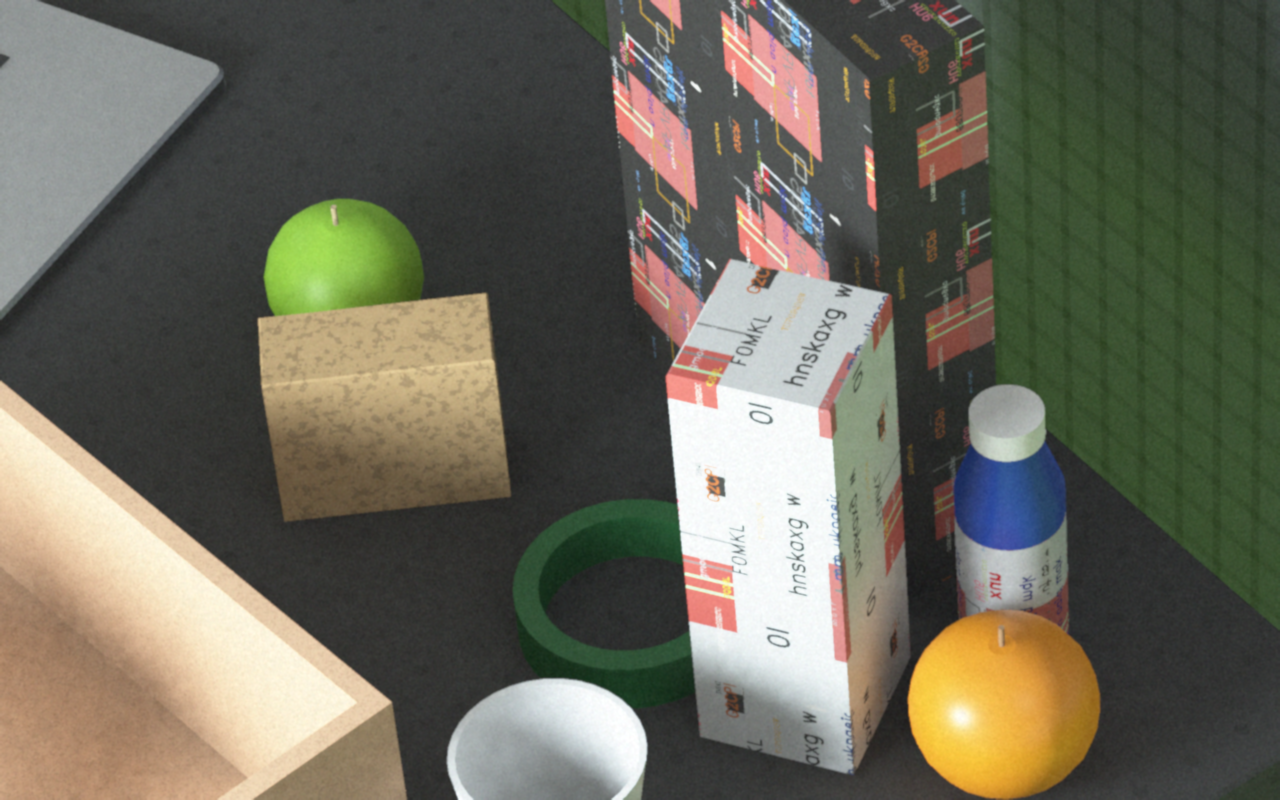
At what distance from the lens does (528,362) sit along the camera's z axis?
2410mm

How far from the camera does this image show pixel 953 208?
2.157 metres

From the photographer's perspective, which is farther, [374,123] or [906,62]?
[374,123]

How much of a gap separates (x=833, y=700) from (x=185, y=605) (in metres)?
0.263

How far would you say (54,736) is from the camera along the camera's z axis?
2269 millimetres

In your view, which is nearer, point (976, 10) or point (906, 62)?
point (906, 62)

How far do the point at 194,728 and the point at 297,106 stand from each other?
15.34 inches

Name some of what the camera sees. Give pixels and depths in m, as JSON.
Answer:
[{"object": "bottle", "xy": [1010, 511], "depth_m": 2.182}]

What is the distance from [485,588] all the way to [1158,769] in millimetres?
300

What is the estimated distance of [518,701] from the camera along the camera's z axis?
2174 mm

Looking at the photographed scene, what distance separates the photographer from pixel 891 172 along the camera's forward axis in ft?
6.964

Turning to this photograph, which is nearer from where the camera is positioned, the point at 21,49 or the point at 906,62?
the point at 906,62

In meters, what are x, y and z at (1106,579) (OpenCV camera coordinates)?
(0.195, 0.075, 2.294)

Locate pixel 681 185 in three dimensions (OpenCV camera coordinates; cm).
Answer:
(1.7, -9.0, 229.0)

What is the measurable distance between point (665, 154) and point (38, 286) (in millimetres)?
331

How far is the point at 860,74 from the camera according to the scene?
2087mm

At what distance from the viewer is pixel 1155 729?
7.326 ft

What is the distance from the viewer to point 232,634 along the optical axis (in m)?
2.175
